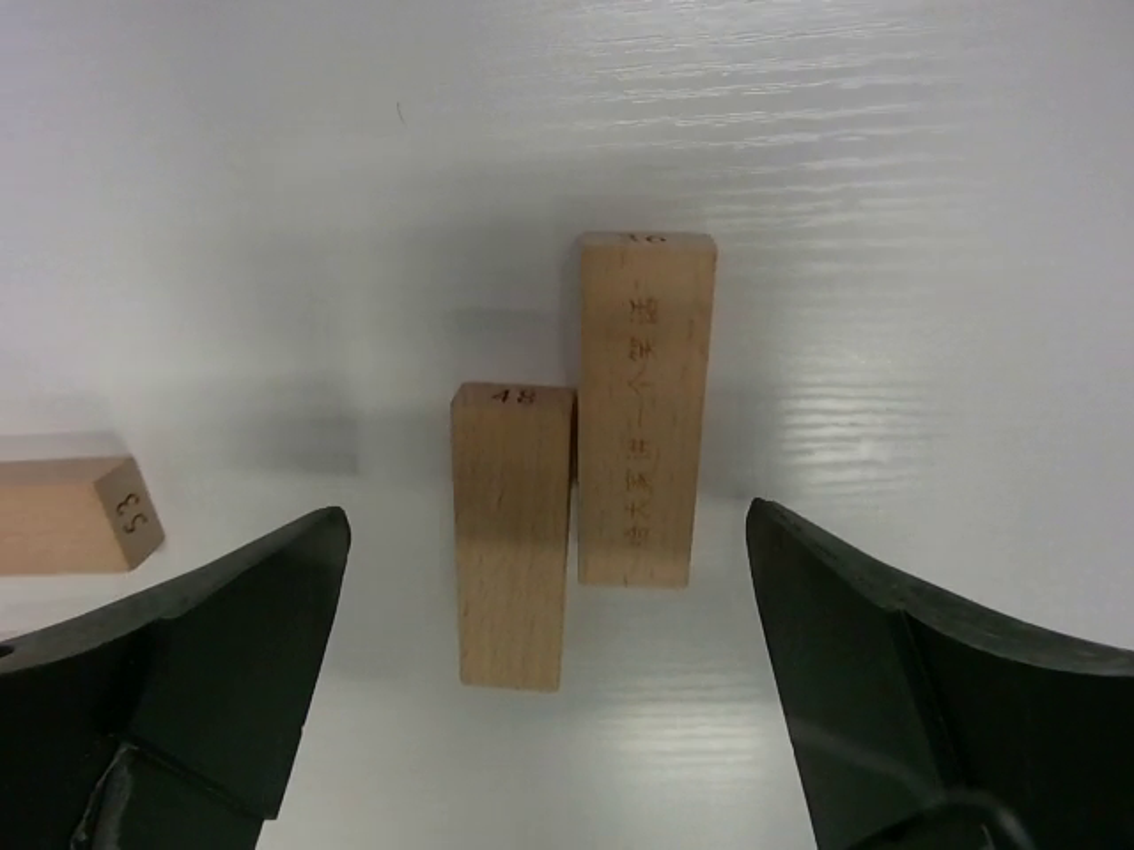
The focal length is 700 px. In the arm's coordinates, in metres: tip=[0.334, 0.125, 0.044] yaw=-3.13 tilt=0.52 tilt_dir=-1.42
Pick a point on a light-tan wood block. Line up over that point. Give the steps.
Light-tan wood block: pixel (77, 514)
Where the gripper would land: (546, 517)
Offset right in the image: about -0.107 m
Offset up in the image: about -0.001 m
Image right, in the arm's axes = (cos(yaw), sin(yaw)) = (cos(-3.13), sin(-3.13)) = (-1.000, -0.012)
Image up, in the arm's axes = (-sin(yaw), cos(yaw)) = (0.012, -1.000)
Move = offset right * image right + offset up * image up = -0.107 * (-1.000, -0.012) + (-0.001) * (0.012, -1.000) = (0.107, 0.002) m
Goal = tip + move = (0.334, 0.125) + (0.107, 0.002) = (0.441, 0.127) m
Distance to move = sqrt(0.107^2 + 0.002^2) = 0.107 m
Lined up before the move (within 0.02 m)? 0.107 >= 0.02, so no
